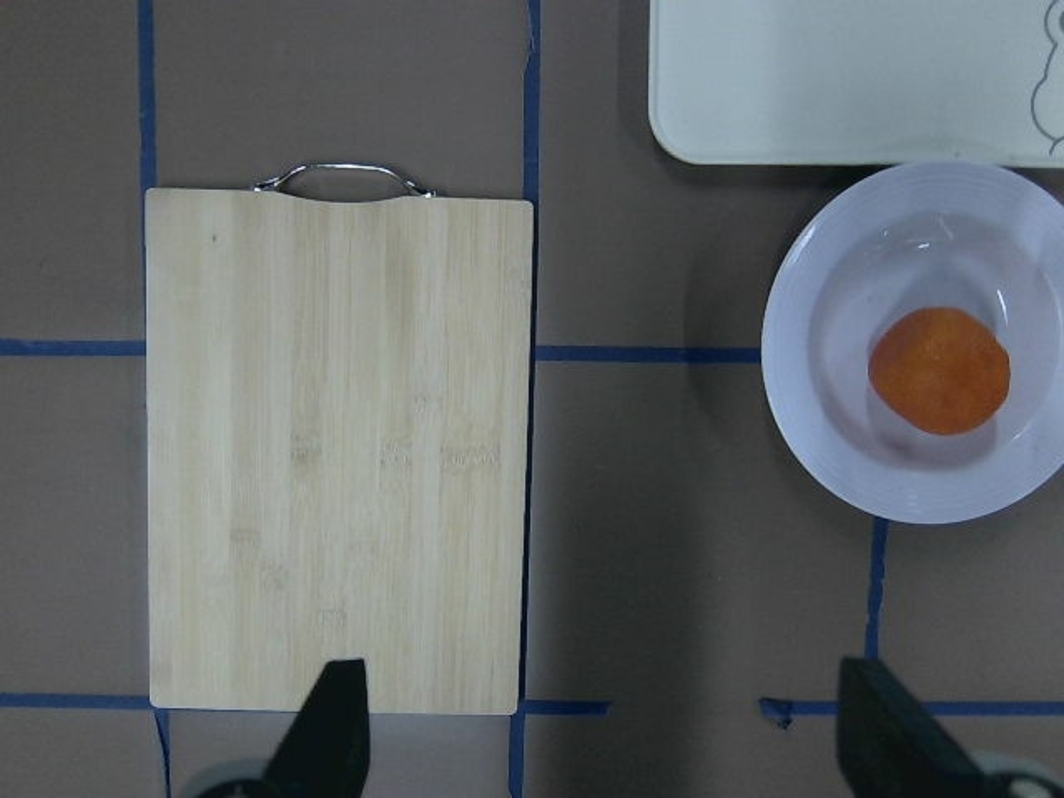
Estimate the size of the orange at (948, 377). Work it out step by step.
True span ≈ 7.7 cm
Opposite edges: (894, 323), (988, 417)
Span in pixels = sqrt((988 - 894)^2 + (417 - 323)^2) = 133 px
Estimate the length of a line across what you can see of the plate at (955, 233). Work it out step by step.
True span ≈ 22.2 cm
Opposite edges: (912, 163), (912, 521)
Span in pixels = 521 - 163 = 358 px
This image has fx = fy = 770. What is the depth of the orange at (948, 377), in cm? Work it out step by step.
Depth = focal length * true span / span in pixels = 770 * 7.7 / 133 = 44.6 cm
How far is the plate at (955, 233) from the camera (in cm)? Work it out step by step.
Depth = focal length * true span / span in pixels = 770 * 22.2 / 358 = 47.7 cm
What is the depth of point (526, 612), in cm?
51.9
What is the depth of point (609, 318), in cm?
50.2
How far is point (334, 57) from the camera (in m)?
0.483
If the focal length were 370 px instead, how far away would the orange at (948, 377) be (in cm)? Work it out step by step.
Depth = focal length * true span / span in pixels = 370 * 7.7 / 133 = 21.4 cm
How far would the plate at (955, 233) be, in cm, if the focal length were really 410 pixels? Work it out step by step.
Depth = focal length * true span / span in pixels = 410 * 22.2 / 358 = 25.4 cm
